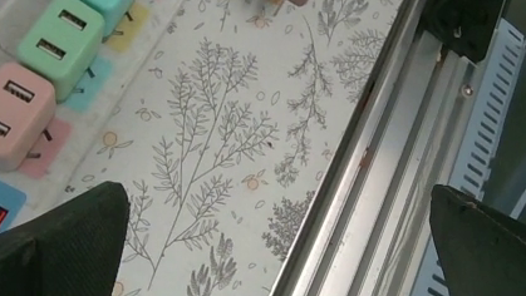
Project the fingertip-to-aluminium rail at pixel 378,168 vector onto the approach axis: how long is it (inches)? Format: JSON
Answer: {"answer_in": 6}
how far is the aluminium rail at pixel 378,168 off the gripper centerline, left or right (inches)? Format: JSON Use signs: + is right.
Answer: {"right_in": 3}
